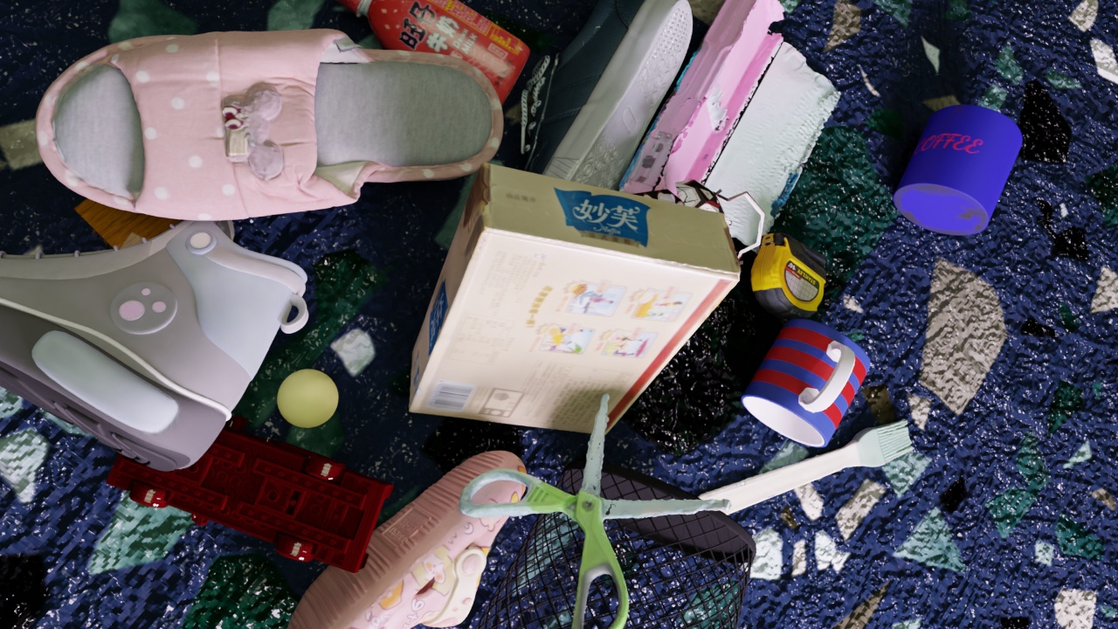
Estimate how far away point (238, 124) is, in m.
0.46
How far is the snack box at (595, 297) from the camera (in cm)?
52.1
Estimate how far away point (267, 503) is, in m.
0.49
